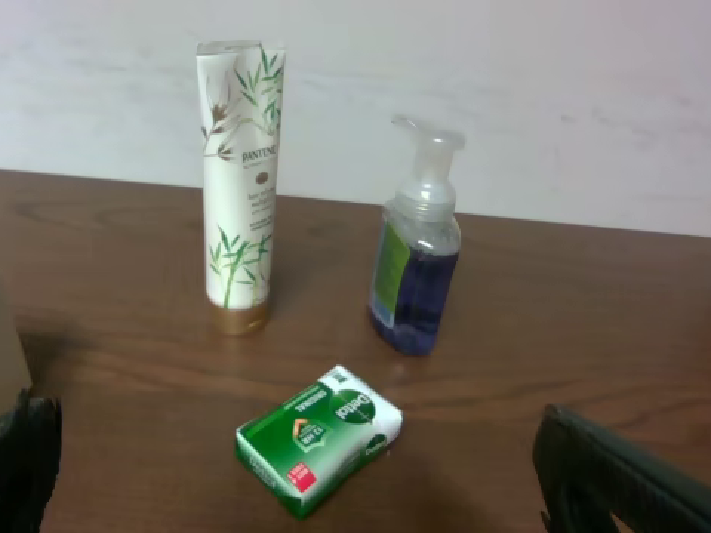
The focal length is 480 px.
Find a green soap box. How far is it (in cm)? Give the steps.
Pixel: (319, 436)
Opposite edges: (262, 480), (371, 387)
Size in pixels = √((371 − 262)² + (480 − 387)²) = 143 px
Real size ≈ 8.6 cm
Depth = focal length × real size ÷ size in pixels = 480 × 8.6 ÷ 143 = 28.9 cm
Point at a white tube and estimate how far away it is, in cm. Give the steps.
Pixel: (239, 176)
Opposite edges: (240, 40), (240, 333)
Size in pixels = 333 − 40 = 293 px
Real size ≈ 21.0 cm
Depth = focal length × real size ÷ size in pixels = 480 × 21.0 ÷ 293 = 34.4 cm
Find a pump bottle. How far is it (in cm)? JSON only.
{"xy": [415, 267], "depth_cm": 33.5}
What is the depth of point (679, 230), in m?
0.611
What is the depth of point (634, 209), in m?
0.600
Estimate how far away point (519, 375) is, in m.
0.364
